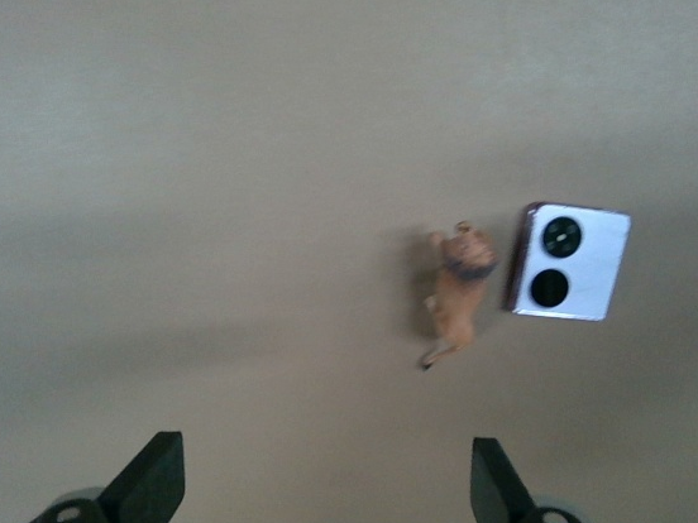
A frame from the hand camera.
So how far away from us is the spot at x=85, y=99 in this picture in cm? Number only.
33.7
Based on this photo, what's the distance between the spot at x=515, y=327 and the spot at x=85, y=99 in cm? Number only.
35.4
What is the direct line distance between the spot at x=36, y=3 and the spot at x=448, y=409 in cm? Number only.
41.2
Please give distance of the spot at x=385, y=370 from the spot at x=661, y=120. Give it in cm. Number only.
27.7
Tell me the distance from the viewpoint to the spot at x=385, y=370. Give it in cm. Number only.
39.2
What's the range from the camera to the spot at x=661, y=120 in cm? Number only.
35.0
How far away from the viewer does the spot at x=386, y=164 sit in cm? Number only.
35.3
